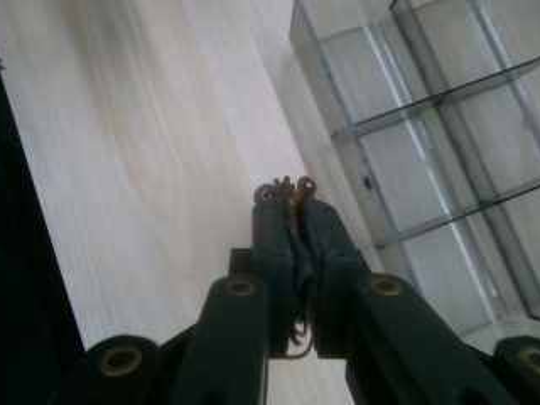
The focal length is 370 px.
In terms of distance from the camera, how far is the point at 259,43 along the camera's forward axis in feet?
0.681

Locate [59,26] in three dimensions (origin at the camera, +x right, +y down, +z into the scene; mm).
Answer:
(-120, -101, 203)

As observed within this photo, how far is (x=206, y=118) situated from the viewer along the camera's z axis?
7.88 inches

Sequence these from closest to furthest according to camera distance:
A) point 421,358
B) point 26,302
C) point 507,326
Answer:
1. point 421,358
2. point 507,326
3. point 26,302

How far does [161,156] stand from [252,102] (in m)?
0.058

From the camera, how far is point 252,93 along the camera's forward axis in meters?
0.203

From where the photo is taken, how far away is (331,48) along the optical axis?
21.0cm

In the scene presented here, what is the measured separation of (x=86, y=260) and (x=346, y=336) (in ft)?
0.514

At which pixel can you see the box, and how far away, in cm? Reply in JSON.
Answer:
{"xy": [446, 152], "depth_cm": 20.4}

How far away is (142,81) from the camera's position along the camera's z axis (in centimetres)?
20.1

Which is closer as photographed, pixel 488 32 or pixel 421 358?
pixel 421 358

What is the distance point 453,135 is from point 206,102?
0.137 m

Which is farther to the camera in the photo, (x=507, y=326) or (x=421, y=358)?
(x=507, y=326)

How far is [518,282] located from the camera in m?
0.198

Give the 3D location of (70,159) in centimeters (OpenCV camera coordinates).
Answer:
(-10.8, -2.3, 19.4)

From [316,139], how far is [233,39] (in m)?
0.074

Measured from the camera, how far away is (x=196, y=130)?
199 millimetres

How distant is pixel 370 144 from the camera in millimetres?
203
